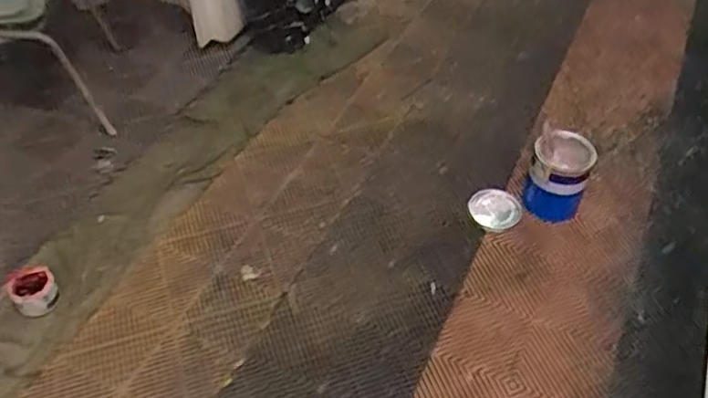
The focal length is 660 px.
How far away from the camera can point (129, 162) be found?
6.672 feet

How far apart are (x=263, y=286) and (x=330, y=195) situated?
0.359 m

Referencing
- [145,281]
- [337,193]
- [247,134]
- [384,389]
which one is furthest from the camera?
[247,134]

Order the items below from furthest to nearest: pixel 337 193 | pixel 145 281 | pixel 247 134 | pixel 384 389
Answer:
1. pixel 247 134
2. pixel 337 193
3. pixel 145 281
4. pixel 384 389

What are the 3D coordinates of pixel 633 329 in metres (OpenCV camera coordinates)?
(0.687, 0.322, 1.615)

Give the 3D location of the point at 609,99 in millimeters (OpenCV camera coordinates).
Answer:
(848, -329, 2185)

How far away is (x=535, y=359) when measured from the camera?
1.592 meters

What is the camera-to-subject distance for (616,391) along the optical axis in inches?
59.29

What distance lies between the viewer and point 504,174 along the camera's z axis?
78.02 inches

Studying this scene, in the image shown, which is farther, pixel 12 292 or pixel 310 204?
pixel 310 204

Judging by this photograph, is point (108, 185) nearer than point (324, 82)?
Yes

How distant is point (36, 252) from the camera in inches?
71.99

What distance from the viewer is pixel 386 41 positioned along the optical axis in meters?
2.307

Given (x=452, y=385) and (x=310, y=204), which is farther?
(x=310, y=204)

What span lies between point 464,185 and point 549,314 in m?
0.470

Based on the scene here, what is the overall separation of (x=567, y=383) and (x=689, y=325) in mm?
326

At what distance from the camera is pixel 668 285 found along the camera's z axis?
167.7cm

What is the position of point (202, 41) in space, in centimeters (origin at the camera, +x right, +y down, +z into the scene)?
(-54.7, -56.7, 236.8)

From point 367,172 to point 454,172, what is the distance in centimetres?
26.8

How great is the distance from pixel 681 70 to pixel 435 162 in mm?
997

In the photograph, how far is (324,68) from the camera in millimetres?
2330

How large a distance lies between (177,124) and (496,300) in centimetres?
129.5

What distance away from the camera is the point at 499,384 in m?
1.551
